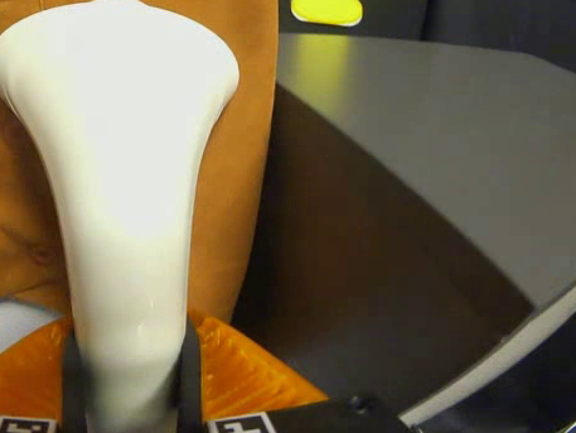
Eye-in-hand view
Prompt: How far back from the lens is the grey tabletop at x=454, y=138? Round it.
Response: 0.19 m

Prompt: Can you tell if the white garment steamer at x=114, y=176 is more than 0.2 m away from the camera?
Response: nope

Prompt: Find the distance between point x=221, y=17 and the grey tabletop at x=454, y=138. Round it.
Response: 0.13 m

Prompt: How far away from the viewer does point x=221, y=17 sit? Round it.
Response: 0.17 m

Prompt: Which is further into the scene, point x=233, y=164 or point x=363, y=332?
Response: point x=233, y=164

